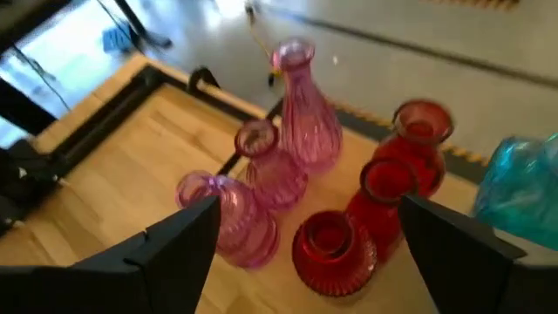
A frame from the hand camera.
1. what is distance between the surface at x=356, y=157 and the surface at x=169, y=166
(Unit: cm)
39.4 cm or so.
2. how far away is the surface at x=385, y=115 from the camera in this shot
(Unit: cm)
Depth: 154.3 cm.
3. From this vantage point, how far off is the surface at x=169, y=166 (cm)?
Around 56.2 cm.
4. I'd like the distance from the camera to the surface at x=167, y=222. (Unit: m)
Somewhere near 0.078 m.
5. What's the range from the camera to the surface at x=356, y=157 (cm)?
It's about 32.2 cm away.
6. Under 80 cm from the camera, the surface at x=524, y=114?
nope
